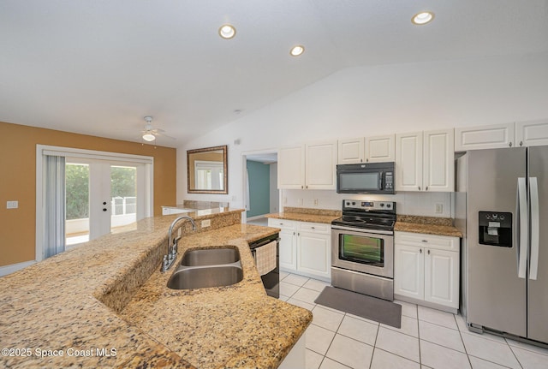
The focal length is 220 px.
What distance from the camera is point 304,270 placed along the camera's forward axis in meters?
3.21

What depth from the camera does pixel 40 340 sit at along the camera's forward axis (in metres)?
0.49

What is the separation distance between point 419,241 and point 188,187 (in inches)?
186

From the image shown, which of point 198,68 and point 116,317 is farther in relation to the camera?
point 198,68

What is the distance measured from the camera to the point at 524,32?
205 cm

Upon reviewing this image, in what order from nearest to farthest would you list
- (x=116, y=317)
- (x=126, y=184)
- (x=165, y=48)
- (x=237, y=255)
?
(x=116, y=317) < (x=237, y=255) < (x=165, y=48) < (x=126, y=184)

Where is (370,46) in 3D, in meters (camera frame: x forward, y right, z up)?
(2.60, 1.15, 1.65)

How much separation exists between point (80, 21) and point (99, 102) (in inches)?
57.1

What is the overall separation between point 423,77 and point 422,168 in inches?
49.3

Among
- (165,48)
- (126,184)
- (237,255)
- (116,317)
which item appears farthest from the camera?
(126,184)

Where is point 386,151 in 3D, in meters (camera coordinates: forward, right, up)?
(2.79, 1.45, 0.43)

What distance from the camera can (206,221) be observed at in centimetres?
223

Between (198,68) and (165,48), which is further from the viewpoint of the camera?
(198,68)

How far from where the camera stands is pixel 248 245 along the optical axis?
6.08 ft

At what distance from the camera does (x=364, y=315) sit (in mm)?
2326

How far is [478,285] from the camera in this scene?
2049mm

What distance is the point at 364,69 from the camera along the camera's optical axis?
3.21 meters

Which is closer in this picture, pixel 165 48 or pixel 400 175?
pixel 165 48

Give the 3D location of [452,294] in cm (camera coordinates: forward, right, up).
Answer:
(231, 189, -117)

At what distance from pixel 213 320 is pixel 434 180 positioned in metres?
2.76

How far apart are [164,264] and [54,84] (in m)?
2.82

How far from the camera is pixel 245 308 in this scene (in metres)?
0.87

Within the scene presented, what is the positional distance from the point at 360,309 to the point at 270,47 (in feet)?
10.3
